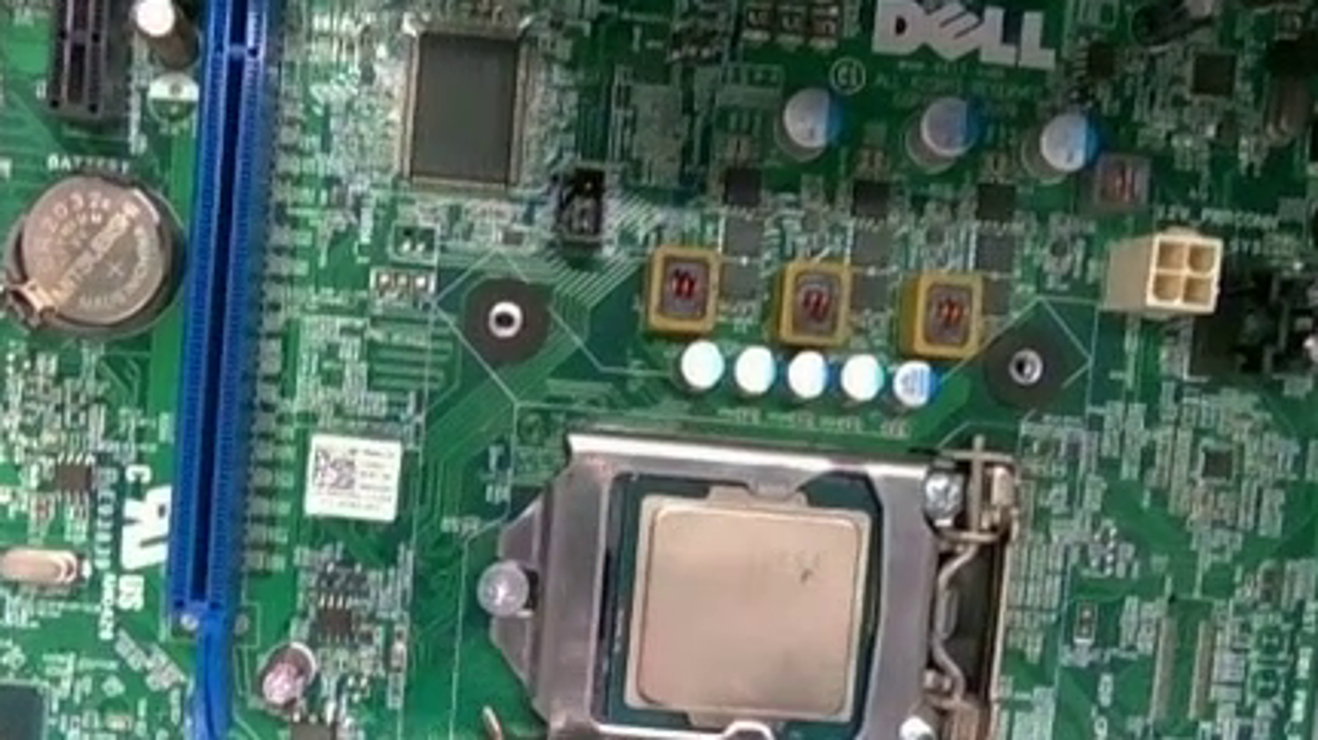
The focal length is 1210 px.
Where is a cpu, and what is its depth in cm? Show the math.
Location: (750, 606)
Endpoints: (635, 598), (863, 616)
Apparent span = sqrt((863 - 635)^2 + (616 - 598)^2) = 229 px
True span: about 3.2 cm
Distance from the camera = focal length * true span / apparent span = 1210 * 3.2 / 229 = 16.9 cm
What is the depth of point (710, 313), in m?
0.164
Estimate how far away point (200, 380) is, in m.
0.160
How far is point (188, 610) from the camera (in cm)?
16.1
